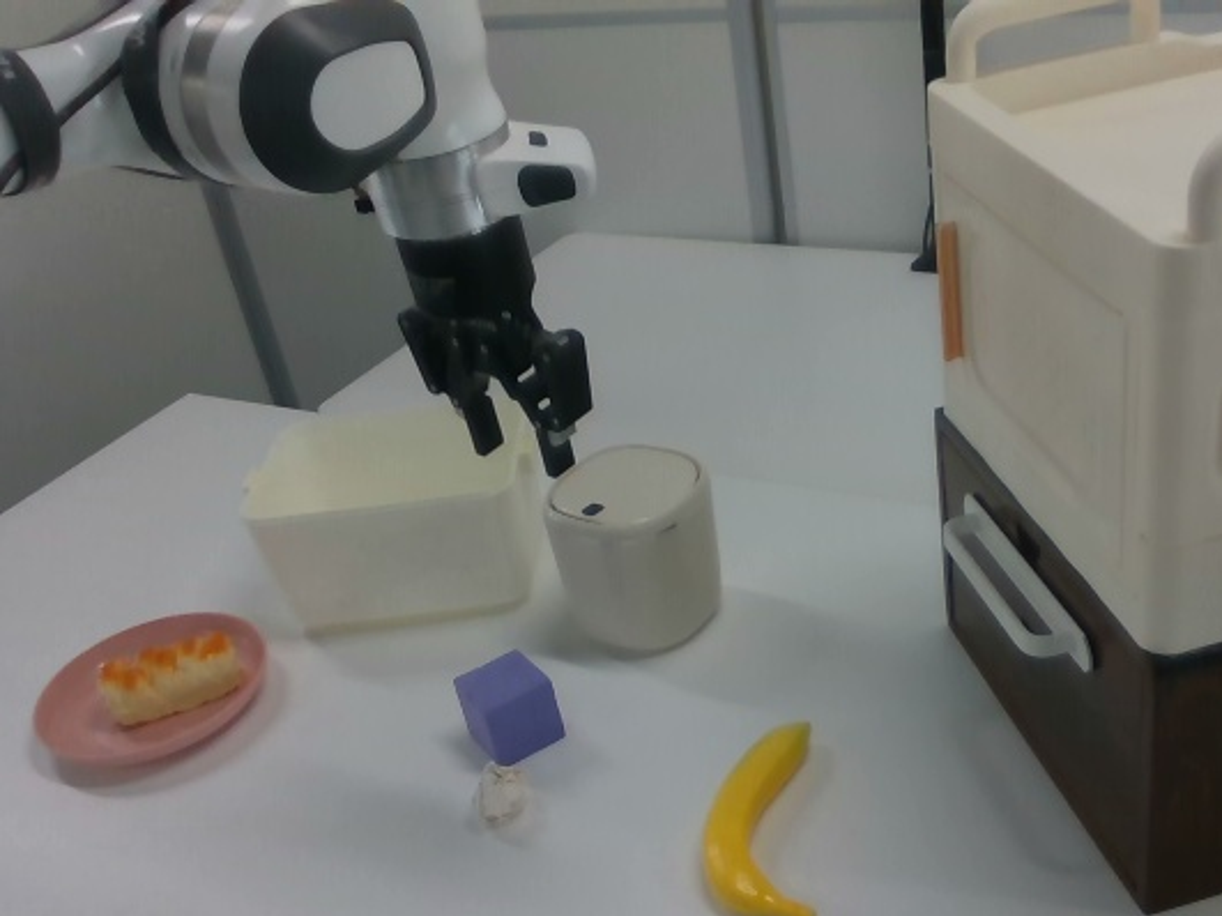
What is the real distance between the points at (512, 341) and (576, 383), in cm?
4.6
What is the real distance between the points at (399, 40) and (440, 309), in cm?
17.2
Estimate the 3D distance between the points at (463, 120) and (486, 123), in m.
0.016
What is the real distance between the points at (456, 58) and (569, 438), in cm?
24.6
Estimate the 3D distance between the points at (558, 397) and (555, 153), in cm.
14.5
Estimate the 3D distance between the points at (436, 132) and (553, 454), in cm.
22.0
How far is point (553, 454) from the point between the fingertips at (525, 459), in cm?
4.1
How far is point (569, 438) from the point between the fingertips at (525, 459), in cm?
5.1
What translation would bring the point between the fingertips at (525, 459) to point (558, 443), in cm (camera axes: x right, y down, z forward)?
2.7, -0.7, -4.4
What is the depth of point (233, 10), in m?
0.681
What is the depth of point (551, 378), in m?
0.845
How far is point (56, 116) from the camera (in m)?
0.693
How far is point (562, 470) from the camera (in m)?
0.903
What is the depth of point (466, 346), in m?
0.876
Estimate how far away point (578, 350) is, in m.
0.849
